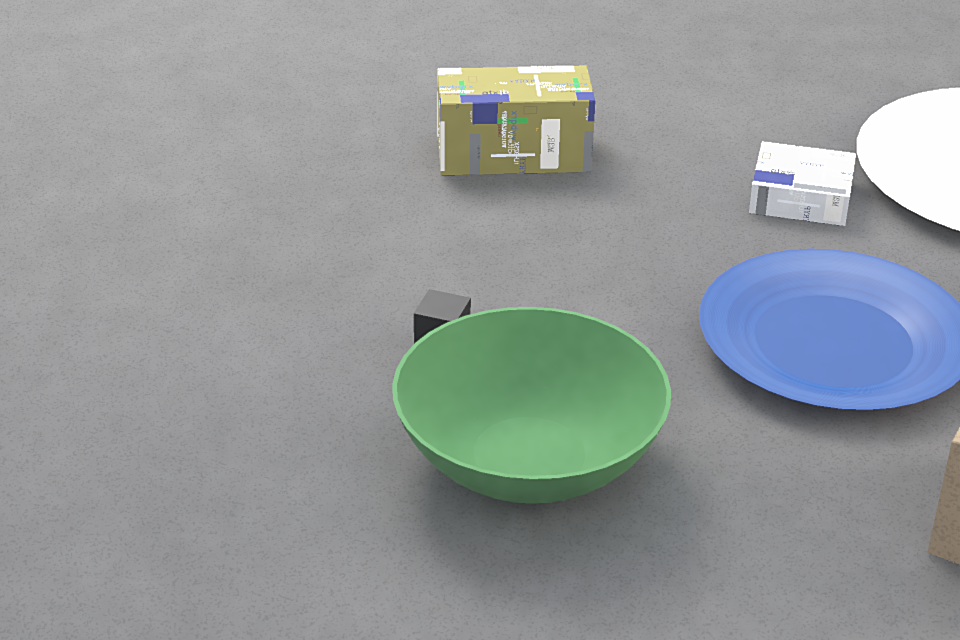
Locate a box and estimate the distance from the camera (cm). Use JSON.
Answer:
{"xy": [802, 183], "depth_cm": 140.6}

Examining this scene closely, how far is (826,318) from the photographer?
1.295 m

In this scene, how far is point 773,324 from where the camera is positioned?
128.8 cm

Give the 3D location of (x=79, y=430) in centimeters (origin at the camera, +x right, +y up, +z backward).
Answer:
(-27.7, -7.6, -118.6)

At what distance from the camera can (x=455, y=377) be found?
119.4cm

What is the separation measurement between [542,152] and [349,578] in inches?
20.15

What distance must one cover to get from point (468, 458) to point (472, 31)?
655 millimetres

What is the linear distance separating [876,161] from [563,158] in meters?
0.267

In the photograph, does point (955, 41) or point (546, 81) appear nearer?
point (546, 81)

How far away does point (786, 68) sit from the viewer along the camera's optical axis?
5.363 feet

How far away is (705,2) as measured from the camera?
175.1 centimetres

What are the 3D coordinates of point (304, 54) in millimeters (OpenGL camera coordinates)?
(-169, 255, -1650)

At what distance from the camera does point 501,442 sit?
117.4 cm

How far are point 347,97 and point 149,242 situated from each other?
0.285m

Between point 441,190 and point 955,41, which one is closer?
point 441,190

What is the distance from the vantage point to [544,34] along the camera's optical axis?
1689 mm

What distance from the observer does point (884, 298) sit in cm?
131.1

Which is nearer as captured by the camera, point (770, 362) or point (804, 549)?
point (804, 549)
